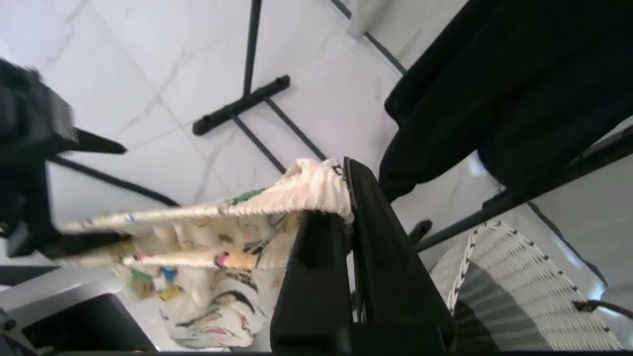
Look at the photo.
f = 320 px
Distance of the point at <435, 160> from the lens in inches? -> 20.9in.
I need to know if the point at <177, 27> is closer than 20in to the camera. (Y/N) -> N.
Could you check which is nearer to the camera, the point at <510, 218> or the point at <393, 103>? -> The point at <393, 103>.
